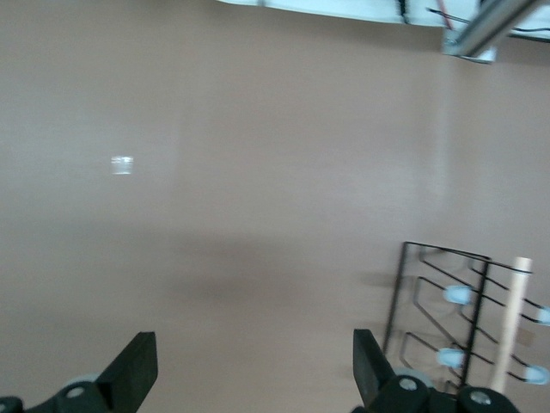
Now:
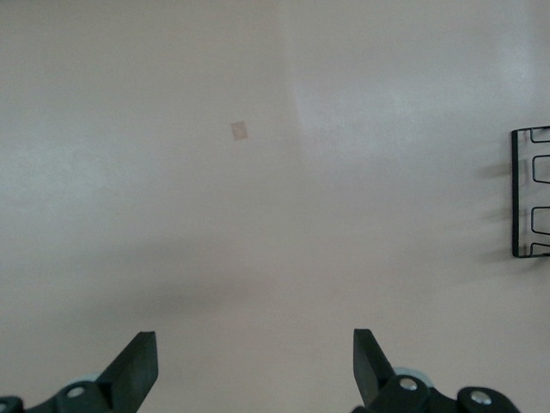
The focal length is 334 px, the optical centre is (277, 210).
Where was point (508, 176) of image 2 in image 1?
[389, 289]
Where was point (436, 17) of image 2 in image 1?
[350, 105]
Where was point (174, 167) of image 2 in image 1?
[52, 182]
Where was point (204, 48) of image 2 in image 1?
[111, 77]
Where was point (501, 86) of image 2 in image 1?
[403, 192]
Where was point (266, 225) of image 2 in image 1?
[124, 266]
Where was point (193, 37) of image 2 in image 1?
[105, 64]
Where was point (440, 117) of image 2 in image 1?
[330, 207]
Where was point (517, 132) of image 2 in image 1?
[409, 244]
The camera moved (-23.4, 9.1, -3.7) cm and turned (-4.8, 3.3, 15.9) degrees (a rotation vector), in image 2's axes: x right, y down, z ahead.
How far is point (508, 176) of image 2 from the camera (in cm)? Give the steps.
Match in image 1: (389, 289)
Lens distortion: small
Without the rotation = (389, 289) rotated by (4.8, -3.3, -15.9) degrees = (380, 229)
Parallax in x = 380 - 508 = -128 px
Pixels from centre = 380 - 277 = 103 px
Depth = (focal length * move right - pixels from centre * move ahead) / parallax = (334 * (-23.4) - 103 * (-3.7)) / (-128) = (-7815.6 - (-381.1)) / (-128) = -7434.5 / (-128) = 58.1 cm
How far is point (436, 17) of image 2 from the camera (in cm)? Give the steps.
Match in image 1: (350, 105)
Lens distortion: small
Without the rotation = (350, 105) rotated by (4.8, -3.3, -15.9) degrees = (296, 61)
Parallax in x = 296 - 436 = -140 px
Pixels from centre = 296 - 277 = 19 px
Depth = (focal length * move right - pixels from centre * move ahead) / parallax = (334 * (-23.4) - 19 * (-3.7)) / (-140) = (-7815.6 - (-70.3)) / (-140) = -7745.3 / (-140) = 55.3 cm
